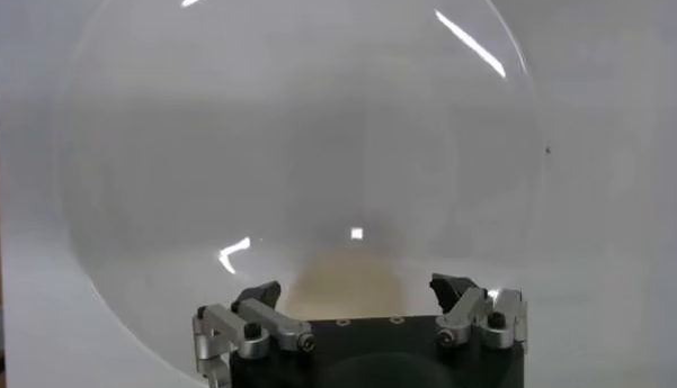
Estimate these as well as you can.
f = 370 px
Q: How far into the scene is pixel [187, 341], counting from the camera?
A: Around 0.243 metres.
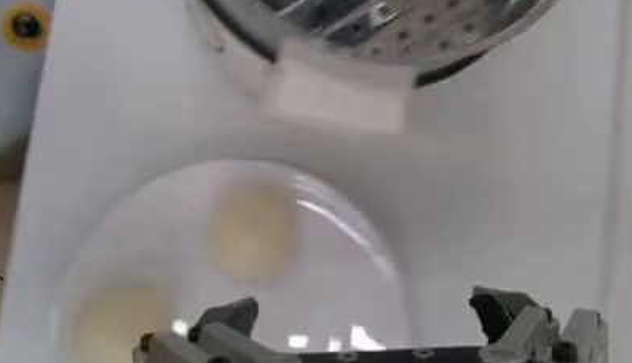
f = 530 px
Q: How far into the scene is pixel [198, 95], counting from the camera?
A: Around 0.500 metres.
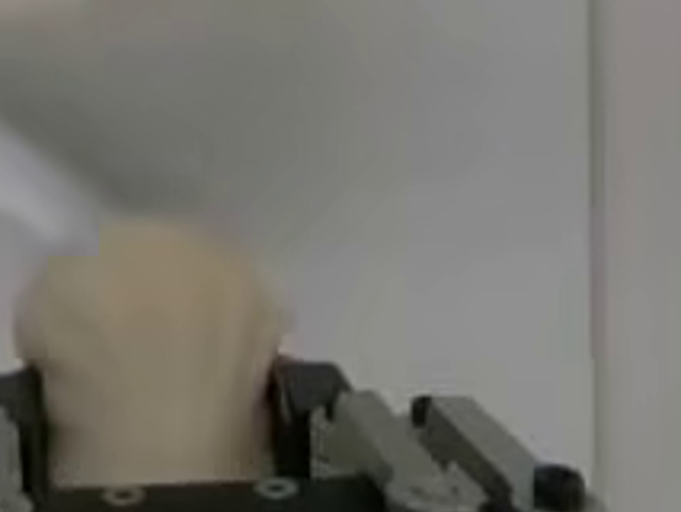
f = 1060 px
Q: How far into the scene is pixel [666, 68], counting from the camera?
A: Around 0.616 metres.
